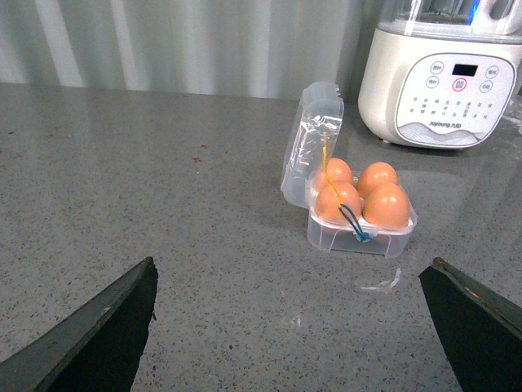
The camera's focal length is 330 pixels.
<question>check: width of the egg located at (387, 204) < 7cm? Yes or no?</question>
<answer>Yes</answer>
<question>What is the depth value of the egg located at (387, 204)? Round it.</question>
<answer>29cm</answer>
